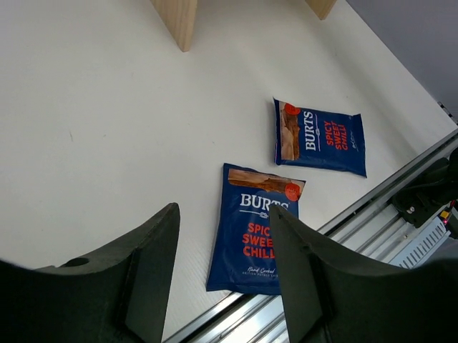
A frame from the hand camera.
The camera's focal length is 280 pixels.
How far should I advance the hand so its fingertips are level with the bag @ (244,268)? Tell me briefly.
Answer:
Along the tool axis, the bag @ (244,268) sits beyond the tool tip by 67 mm.
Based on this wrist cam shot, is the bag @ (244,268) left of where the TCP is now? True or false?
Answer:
false
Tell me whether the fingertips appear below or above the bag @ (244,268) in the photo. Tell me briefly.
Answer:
The fingertips appear above the bag @ (244,268) in the photo.
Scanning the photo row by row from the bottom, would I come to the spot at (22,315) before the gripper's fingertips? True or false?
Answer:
True.
